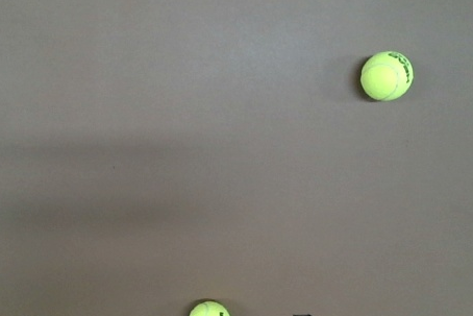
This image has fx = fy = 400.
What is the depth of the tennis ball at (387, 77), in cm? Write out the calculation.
True span ≈ 6.6 cm
Endpoints: (387, 51), (387, 100)
Span in the image = 100 - 51 = 49 px
Depth = focal length * true span / span in the image = 400 * 6.6 / 49 = 53.9 cm
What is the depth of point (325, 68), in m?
0.587
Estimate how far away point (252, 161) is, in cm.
61.6
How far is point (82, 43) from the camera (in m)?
0.578
